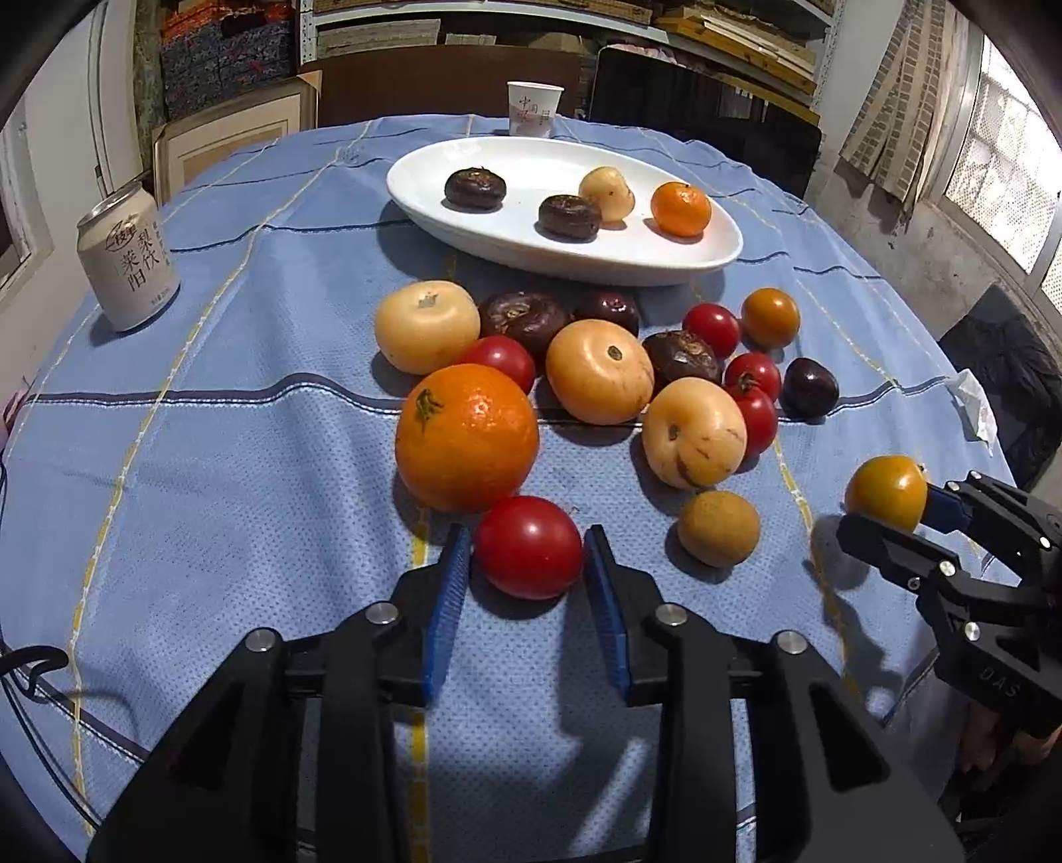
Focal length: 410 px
For a time-of-flight sensor at the lens, would the small orange located at (x=466, y=439) or the paper cup located at (x=532, y=103) return its echo earlier? Answer the small orange located at (x=466, y=439) or the paper cup located at (x=532, y=103).

the small orange

If a sensor reports each object's distance from the lens in meters, which reading would be higher, the small orange located at (x=466, y=439) or the paper cup located at (x=532, y=103)?

the paper cup

